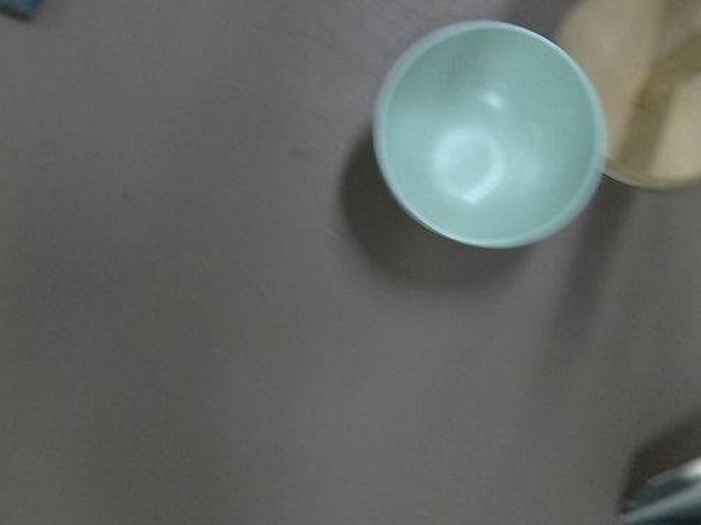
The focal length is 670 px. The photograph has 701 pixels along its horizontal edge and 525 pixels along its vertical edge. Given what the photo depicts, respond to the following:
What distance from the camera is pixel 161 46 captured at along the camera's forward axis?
1.407ft

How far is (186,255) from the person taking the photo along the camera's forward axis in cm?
41.6

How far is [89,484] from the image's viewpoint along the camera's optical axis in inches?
15.44

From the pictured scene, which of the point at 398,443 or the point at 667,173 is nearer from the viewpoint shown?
the point at 398,443

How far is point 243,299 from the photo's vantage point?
41.7cm

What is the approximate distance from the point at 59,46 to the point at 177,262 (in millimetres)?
159

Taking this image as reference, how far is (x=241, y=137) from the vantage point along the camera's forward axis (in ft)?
1.407

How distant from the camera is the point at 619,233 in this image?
45.6cm

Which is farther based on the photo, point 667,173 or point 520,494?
point 667,173

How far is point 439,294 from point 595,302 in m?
0.104

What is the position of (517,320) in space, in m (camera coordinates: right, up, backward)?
(0.108, -0.038, -0.439)

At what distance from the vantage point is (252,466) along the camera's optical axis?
406 millimetres

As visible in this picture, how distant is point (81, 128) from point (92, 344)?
0.137 metres

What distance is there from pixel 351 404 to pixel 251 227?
129mm

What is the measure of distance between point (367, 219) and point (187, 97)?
5.55 inches

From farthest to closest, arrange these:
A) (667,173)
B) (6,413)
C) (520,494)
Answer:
(667,173), (520,494), (6,413)

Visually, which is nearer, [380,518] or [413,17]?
[380,518]

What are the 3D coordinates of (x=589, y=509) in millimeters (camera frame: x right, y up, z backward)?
(152, -158, -431)

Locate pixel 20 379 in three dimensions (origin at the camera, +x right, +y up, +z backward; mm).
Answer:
(-201, -71, -394)

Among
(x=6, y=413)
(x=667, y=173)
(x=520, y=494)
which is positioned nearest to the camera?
(x=6, y=413)

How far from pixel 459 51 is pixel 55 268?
283 mm

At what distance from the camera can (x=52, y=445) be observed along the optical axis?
39.2cm

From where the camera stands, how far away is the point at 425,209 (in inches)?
16.16
